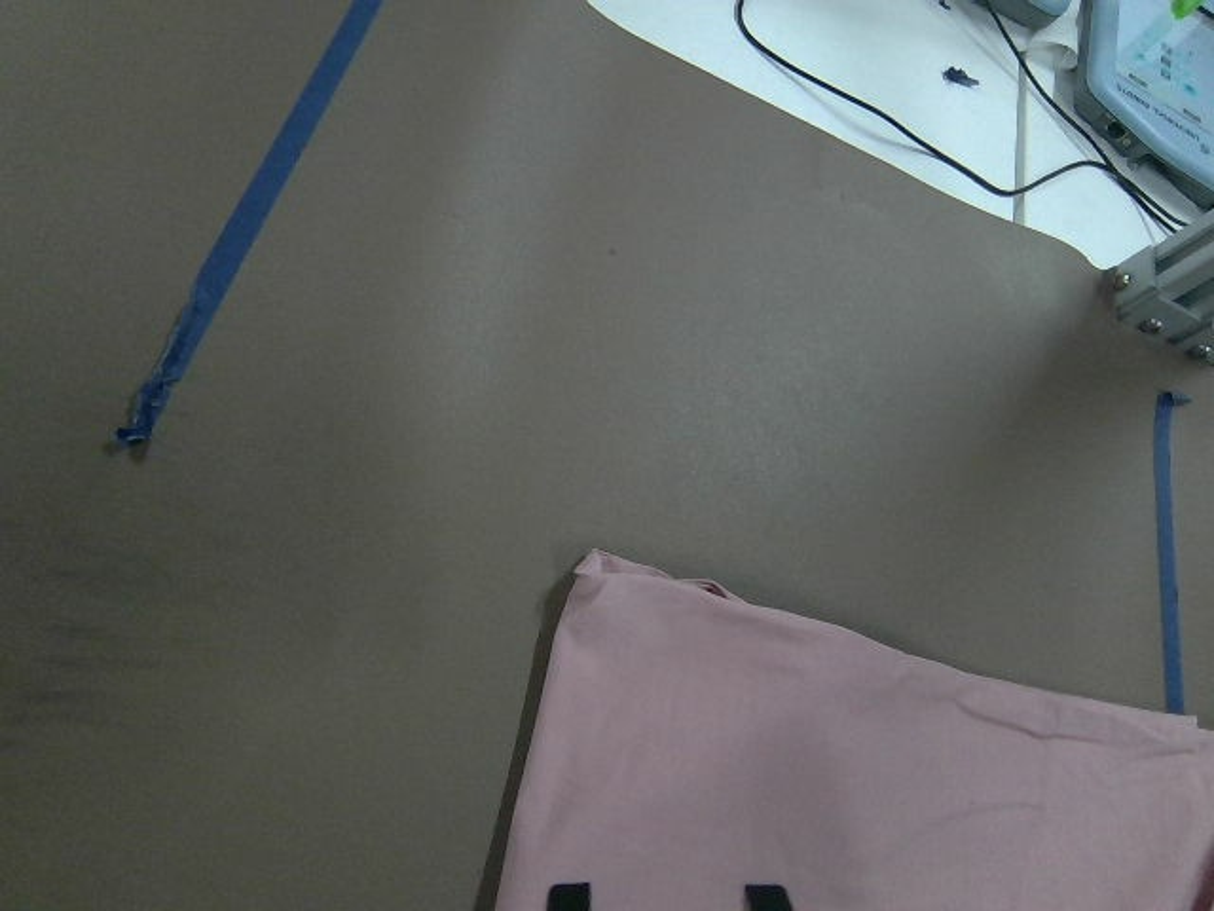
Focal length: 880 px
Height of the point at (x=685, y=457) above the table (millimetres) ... 0
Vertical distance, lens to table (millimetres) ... 267
